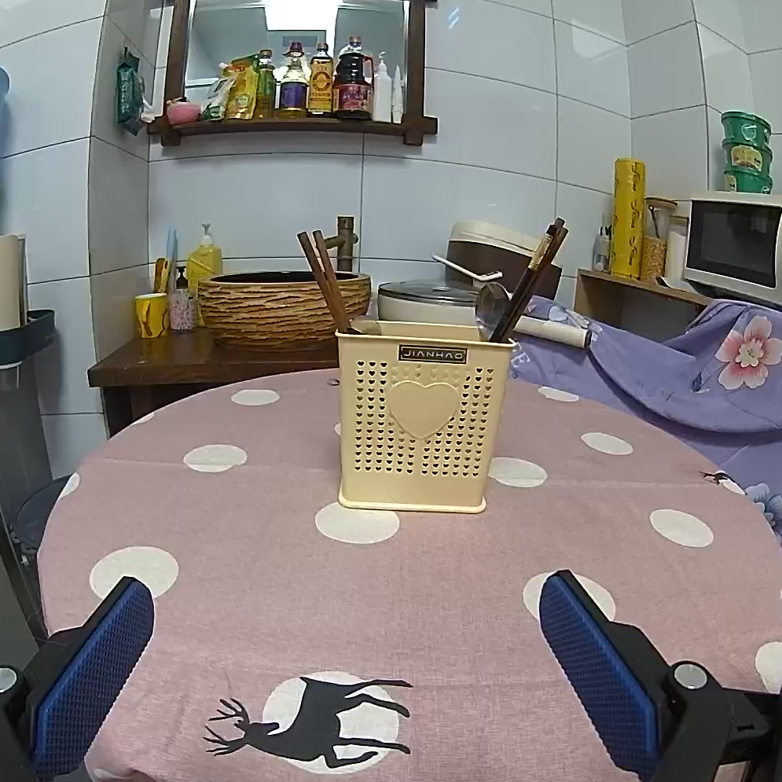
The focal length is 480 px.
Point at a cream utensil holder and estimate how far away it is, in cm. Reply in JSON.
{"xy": [420, 391], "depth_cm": 38.3}
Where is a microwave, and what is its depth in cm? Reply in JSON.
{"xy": [739, 245], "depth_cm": 77.5}
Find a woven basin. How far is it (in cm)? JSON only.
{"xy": [255, 309], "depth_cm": 90.0}
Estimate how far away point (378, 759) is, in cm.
20.5
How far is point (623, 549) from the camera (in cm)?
36.5
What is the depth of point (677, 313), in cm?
108.0
